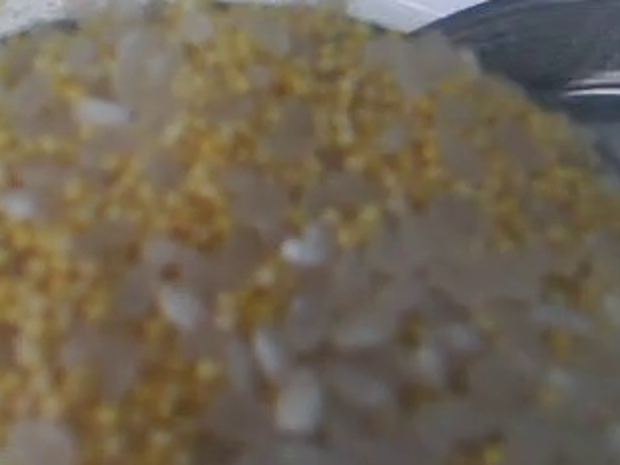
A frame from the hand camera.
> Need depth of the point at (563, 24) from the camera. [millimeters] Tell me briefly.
Roughly 257 mm from the viewpoint.
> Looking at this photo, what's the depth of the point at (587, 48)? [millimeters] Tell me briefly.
266 mm or so.
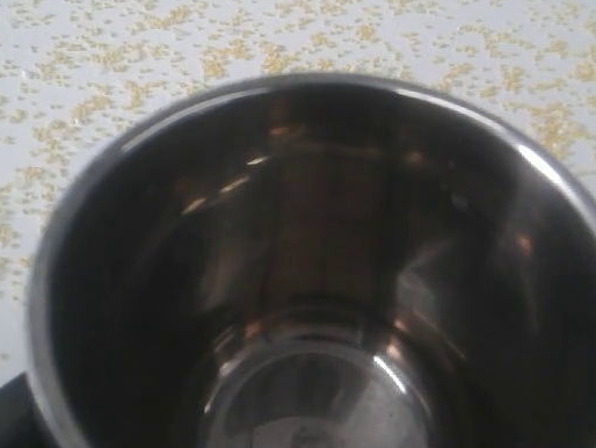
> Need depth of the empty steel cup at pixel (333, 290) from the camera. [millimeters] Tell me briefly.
Roughly 134 mm from the viewpoint.
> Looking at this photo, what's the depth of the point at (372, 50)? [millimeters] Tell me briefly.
206 mm or so.
